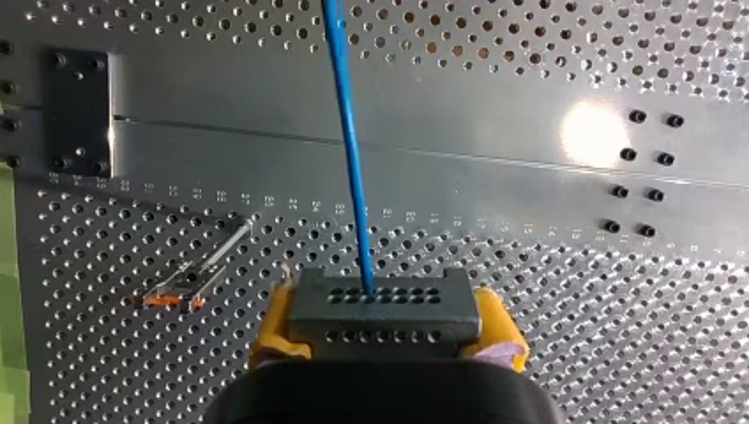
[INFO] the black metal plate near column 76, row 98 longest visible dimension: 9.7cm.
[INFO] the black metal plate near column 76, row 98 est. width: 5.4cm.
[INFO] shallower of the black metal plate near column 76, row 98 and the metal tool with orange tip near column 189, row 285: The metal tool with orange tip.
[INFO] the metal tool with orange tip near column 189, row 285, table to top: 16.2cm.
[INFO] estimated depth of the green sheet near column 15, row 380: 49.8cm.
